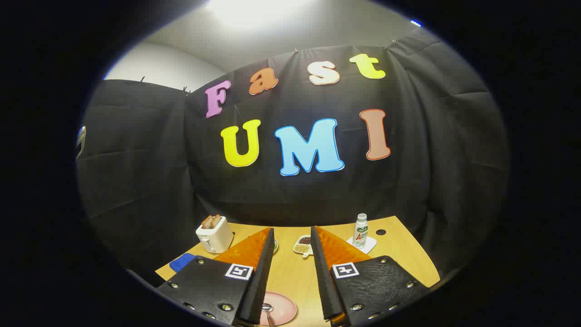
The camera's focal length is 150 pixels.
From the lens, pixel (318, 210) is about 0.57 m away.
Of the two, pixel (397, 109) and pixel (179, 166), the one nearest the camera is pixel (397, 109).
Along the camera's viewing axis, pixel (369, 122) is 0.48 m out.
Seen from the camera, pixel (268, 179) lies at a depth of 0.60 m.
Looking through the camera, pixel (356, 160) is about 0.52 m away.
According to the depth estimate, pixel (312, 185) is 0.56 m from the camera.
